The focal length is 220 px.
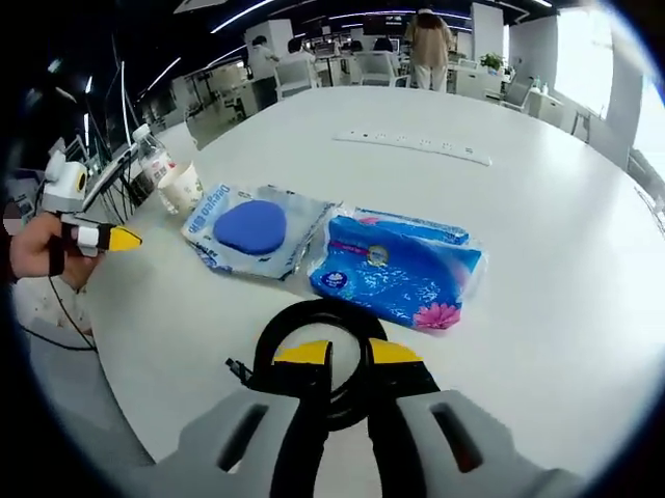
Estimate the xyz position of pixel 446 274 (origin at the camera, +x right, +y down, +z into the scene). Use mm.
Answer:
(84, 26, 164)

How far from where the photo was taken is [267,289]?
0.196 meters

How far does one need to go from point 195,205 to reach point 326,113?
43.1cm

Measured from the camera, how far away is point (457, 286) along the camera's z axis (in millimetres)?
157

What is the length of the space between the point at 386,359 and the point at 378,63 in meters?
2.773

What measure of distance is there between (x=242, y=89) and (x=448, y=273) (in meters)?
4.547

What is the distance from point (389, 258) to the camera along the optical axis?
18.7 centimetres

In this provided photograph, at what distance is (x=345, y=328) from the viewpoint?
0.164 meters

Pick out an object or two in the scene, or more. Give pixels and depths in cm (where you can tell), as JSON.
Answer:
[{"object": "soft blue tissue pack", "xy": [401, 268], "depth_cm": 18.3}, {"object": "cable coil", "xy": [272, 337]}, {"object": "round-pad packet", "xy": [254, 234], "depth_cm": 23.0}, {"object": "cup", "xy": [182, 188], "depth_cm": 23.9}]

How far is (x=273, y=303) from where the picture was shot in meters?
0.186

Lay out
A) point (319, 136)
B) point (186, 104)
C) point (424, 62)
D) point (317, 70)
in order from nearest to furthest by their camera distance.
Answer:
point (319, 136)
point (424, 62)
point (317, 70)
point (186, 104)

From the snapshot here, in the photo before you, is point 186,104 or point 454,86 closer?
point 454,86

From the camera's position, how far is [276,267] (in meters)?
0.196

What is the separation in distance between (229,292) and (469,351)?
22.6 cm

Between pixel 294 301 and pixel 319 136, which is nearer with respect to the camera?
pixel 294 301

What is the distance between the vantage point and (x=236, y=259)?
215 mm

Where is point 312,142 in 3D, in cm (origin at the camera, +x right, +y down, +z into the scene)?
(-6.0, -19.6, 39.7)

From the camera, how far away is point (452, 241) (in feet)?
0.610
